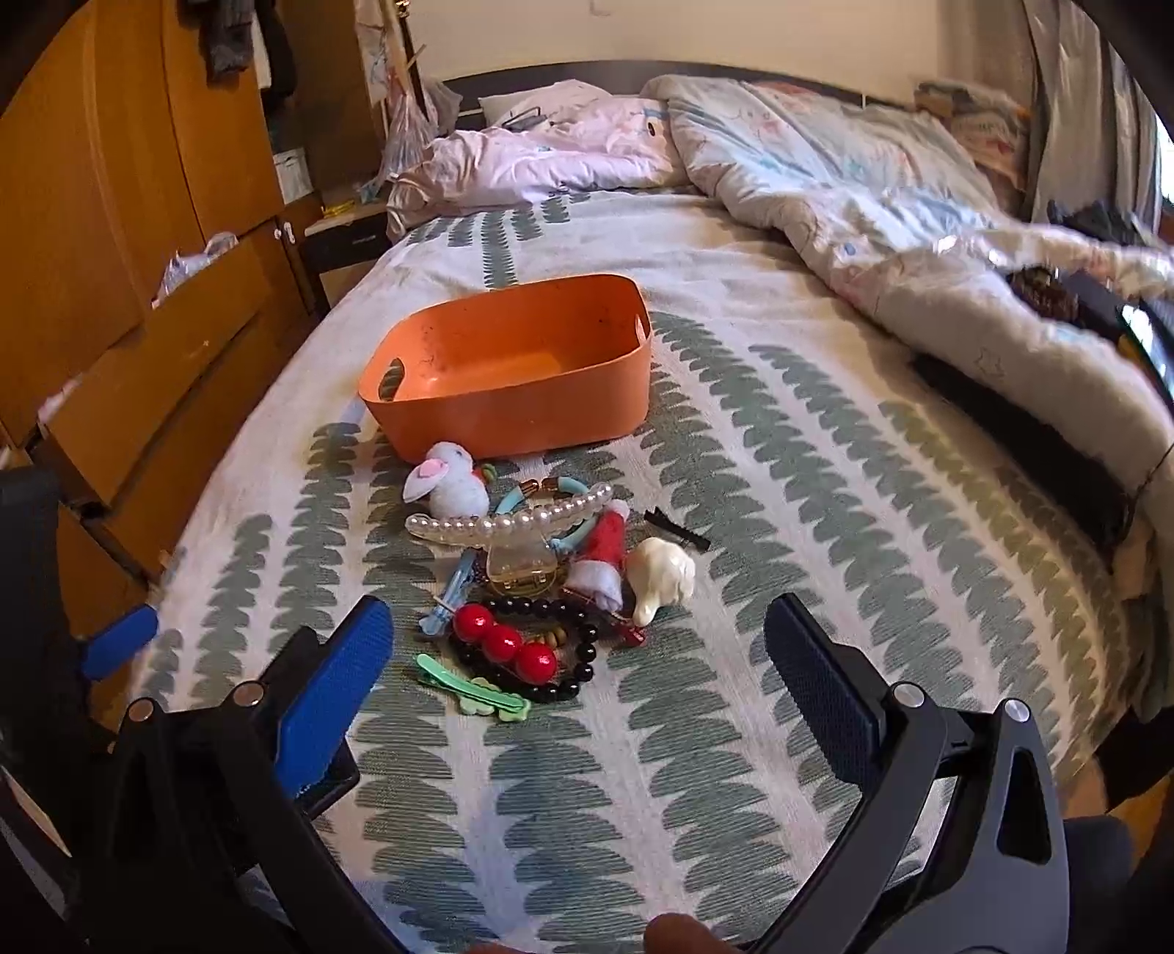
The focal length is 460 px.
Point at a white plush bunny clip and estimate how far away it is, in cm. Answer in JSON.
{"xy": [446, 475], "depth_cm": 25.6}
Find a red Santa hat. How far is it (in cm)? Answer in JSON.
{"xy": [596, 568], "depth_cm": 20.6}
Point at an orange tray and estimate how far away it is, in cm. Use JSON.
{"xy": [523, 369], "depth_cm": 38.3}
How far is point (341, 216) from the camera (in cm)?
130.9
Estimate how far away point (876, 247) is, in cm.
40.9
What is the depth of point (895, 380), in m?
0.342
